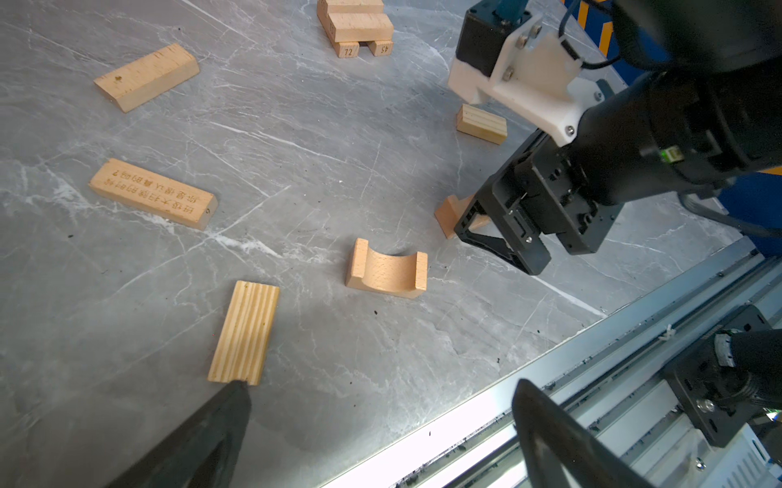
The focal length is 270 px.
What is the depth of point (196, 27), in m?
0.286
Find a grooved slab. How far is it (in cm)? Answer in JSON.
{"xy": [245, 332], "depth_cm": 18.1}
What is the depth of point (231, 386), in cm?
8.7
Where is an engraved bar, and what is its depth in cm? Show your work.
Location: (154, 194)
Endpoints: (147, 211), (160, 175)
Apparent size = sqrt((160 - 147)**2 + (211 - 175)**2) = 38 px
Real size ~ 2.7 cm
Depth = focal length * real size / apparent size = 270 * 2.7 / 38 = 19.2 cm
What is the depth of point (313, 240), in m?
0.233
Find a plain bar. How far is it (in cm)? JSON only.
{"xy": [146, 78], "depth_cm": 23.3}
